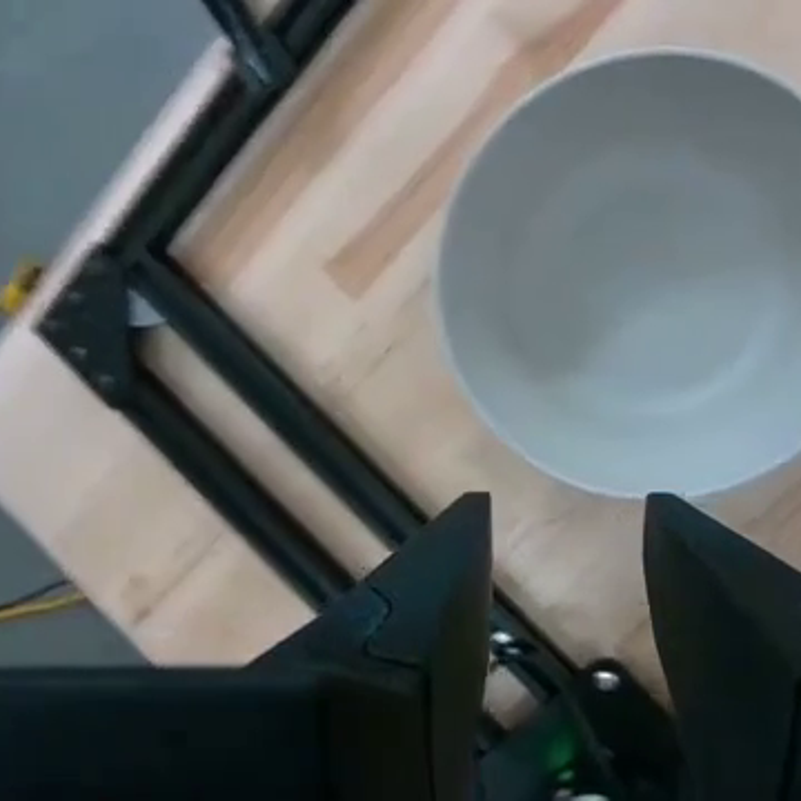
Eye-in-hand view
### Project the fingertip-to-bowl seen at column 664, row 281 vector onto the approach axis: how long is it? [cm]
around 24.4 cm

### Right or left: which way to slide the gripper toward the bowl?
right

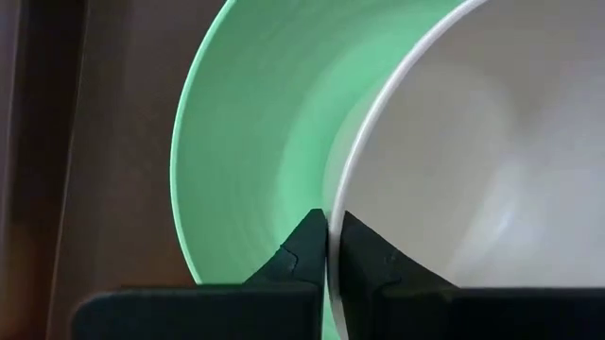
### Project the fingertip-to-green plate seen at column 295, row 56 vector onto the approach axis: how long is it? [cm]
around 6.4 cm

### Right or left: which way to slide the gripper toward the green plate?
left

